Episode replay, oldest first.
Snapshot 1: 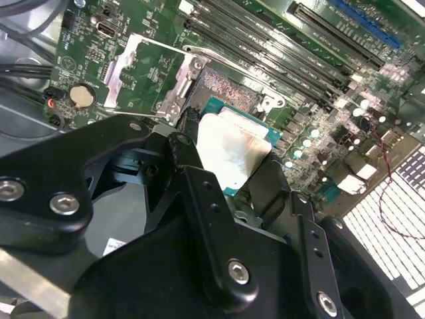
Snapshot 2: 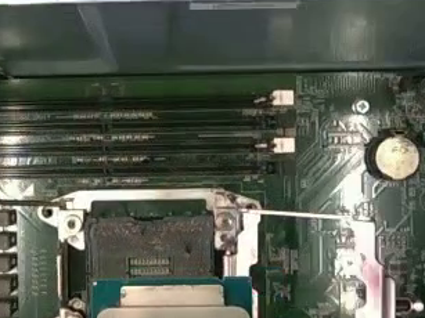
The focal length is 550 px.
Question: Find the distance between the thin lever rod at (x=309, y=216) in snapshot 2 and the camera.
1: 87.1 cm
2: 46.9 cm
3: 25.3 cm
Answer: 3: 25.3 cm

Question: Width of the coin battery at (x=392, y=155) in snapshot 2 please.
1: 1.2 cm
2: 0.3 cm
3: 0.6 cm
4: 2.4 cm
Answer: 4: 2.4 cm

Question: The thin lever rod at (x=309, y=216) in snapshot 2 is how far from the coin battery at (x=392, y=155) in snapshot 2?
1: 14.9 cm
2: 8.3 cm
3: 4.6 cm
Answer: 3: 4.6 cm

